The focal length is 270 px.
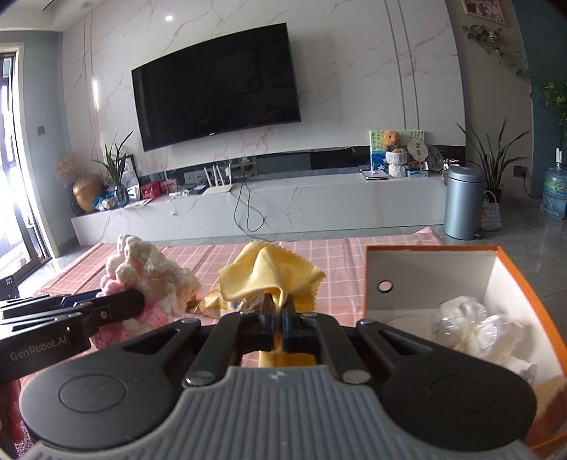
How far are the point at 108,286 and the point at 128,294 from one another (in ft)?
0.06

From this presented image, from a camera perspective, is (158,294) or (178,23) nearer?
(158,294)

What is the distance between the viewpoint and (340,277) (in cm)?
48.7

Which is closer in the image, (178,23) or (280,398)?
(280,398)

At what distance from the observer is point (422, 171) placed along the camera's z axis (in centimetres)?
147.2

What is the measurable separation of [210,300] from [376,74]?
1.68 m

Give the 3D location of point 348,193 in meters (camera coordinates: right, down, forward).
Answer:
(0.409, -0.268, 1.521)

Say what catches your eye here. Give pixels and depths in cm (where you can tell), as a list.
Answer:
- yellow cloth (269,276): 13.9 cm
- orange box (521,281)

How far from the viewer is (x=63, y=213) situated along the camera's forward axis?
193.4 cm

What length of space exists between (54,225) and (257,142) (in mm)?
2091

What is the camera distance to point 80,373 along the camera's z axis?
0.05 m

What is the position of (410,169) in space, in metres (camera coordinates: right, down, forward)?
(0.827, -0.438, 1.492)

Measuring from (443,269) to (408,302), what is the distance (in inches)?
3.02

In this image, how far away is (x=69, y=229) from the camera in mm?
2025

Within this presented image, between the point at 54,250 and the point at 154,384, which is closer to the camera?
the point at 154,384

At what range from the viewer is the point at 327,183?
5.086 ft

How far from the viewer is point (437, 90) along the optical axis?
1.34 metres

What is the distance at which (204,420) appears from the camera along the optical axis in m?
0.05
